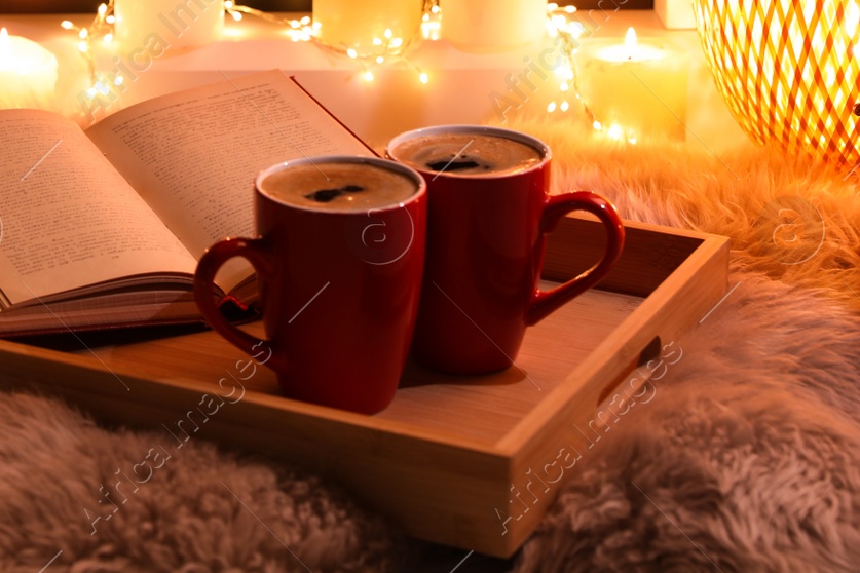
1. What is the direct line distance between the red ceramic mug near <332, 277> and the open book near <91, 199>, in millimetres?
About 163 mm.
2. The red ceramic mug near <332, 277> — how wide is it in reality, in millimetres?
About 109 mm.
